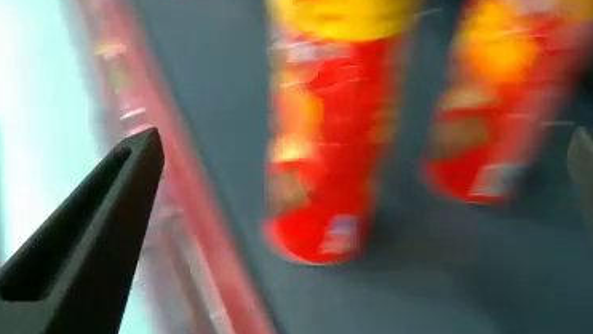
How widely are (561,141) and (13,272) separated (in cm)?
44.3

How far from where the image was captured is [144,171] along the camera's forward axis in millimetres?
117

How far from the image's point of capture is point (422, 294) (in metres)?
0.342

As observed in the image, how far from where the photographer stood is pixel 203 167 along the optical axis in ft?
1.312

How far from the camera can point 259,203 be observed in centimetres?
37.8

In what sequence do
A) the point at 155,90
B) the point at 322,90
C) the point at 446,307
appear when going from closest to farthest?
the point at 322,90, the point at 446,307, the point at 155,90

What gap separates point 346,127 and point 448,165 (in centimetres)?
15.0

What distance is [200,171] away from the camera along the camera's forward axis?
1.307 feet

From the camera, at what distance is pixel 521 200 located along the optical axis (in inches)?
15.62

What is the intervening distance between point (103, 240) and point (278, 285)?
249mm

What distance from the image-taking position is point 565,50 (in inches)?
11.22

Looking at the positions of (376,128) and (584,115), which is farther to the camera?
(584,115)

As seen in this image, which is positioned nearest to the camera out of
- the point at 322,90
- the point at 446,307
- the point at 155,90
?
the point at 322,90

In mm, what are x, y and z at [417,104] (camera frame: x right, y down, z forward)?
(106, -55, 454)

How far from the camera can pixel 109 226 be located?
3.89 inches

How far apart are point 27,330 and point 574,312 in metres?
0.352

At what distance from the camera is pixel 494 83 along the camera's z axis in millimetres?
317

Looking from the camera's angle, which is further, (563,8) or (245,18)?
(245,18)

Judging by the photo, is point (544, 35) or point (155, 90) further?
point (155, 90)

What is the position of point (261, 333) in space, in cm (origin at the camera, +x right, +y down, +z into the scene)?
(-2.1, 10.3, 32.6)

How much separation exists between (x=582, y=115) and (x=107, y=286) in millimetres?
454

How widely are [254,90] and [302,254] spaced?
17.5cm

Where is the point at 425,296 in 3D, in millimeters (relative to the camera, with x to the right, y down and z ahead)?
(85, 85, 341)
